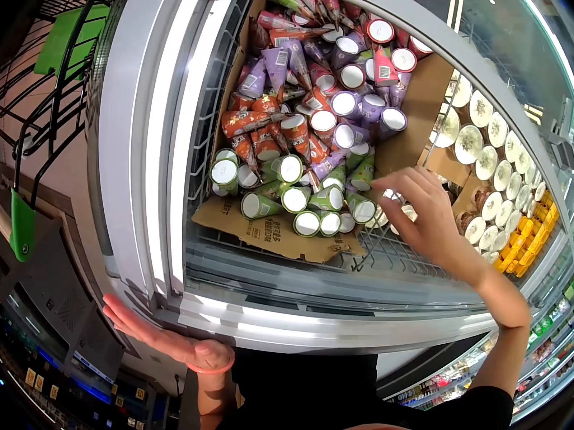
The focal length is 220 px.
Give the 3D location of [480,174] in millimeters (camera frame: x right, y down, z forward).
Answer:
(523, -112, 420)

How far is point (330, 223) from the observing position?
0.506m

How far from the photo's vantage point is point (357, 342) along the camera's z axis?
0.801 ft

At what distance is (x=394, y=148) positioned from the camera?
43.3cm

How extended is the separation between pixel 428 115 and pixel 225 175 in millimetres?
413

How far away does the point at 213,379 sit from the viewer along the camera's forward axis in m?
0.224

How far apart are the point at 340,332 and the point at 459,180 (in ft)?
1.944

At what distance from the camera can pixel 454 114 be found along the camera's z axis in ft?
1.131

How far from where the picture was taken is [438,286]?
1.760 feet

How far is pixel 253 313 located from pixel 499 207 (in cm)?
79.3

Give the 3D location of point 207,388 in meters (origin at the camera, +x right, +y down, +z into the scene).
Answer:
(-0.121, 0.255, 0.235)

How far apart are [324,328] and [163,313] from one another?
0.190 m

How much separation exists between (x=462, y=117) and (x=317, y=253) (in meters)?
0.505

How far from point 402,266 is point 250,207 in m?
0.407

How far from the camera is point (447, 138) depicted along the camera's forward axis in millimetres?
379

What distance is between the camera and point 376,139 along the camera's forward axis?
507 millimetres

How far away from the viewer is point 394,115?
1.317 ft

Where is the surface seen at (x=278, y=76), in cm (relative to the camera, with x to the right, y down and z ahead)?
(-2.0, -29.4, 40.0)
